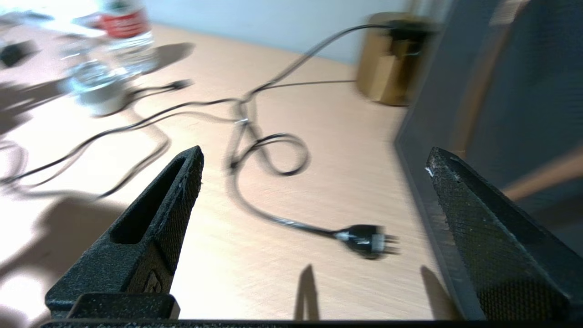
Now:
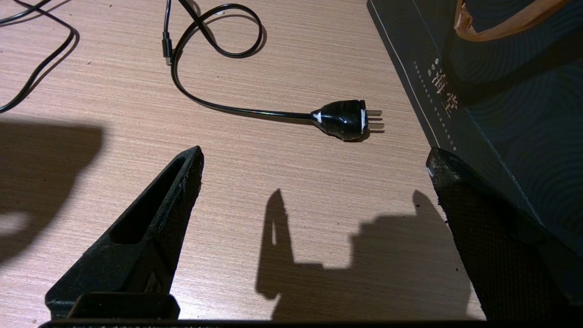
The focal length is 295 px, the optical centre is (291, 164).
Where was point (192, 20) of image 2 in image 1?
[255, 140]
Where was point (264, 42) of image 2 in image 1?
[308, 165]
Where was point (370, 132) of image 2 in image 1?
[388, 253]
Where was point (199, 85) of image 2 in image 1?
[251, 194]
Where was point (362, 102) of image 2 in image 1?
[383, 227]
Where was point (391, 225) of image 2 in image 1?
out of view
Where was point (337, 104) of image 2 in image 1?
[361, 225]
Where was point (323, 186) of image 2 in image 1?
[342, 296]
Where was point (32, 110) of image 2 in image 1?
[126, 197]
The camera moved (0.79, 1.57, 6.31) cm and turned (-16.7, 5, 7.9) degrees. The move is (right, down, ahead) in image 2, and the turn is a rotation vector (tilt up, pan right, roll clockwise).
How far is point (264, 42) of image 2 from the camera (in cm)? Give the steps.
Match in image 1: (308, 165)
Lens distortion: small
Without the rotation = (308, 165) rotated by (16.7, -5, -7.9) degrees = (276, 76)
Shift in y = 76 - 42 = 34 px
Pixels from centre = 76 - 164 = -88 px
Depth = (focal length * move down - pixels from centre * move ahead) / shift = (295 * 1.57 - (-88) * 6.31) / 34 = (463.15 - (-555.28)) / 34 = 1018.43 / 34 = 30.0 cm
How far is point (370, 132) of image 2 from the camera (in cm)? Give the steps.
Match in image 1: (388, 253)
Lens distortion: small
Without the rotation = (388, 253) rotated by (16.7, -5, -7.9) degrees = (362, 152)
Shift in y = 152 - 132 = 20 px
Pixels from centre = 152 - 164 = -12 px
Depth = (focal length * move down - pixels from centre * move ahead) / shift = (295 * 1.57 - (-12) * 6.31) / 20 = (463.15 - (-75.72)) / 20 = 538.87 / 20 = 26.9 cm
